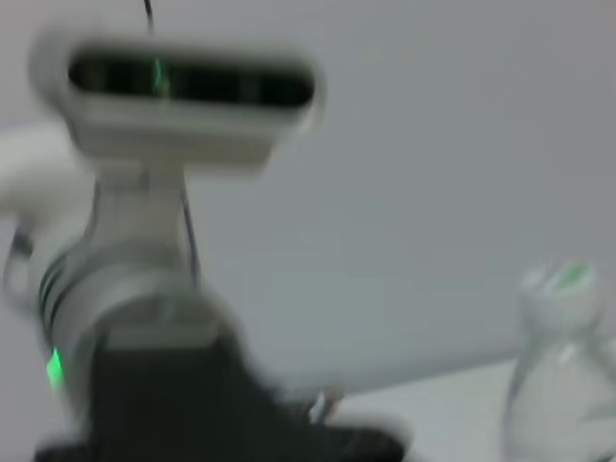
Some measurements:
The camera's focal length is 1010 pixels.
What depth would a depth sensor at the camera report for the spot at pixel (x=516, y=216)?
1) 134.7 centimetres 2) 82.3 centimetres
2
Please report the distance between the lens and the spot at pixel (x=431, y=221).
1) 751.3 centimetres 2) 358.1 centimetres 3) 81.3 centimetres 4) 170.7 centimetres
3
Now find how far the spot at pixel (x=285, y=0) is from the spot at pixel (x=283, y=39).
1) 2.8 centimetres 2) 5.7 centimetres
1
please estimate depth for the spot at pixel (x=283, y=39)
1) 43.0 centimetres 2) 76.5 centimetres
2
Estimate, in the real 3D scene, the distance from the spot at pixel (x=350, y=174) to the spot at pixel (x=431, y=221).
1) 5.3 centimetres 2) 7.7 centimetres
2
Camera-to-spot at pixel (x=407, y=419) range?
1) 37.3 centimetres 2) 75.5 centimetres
2
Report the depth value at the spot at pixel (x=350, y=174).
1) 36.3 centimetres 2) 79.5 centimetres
2
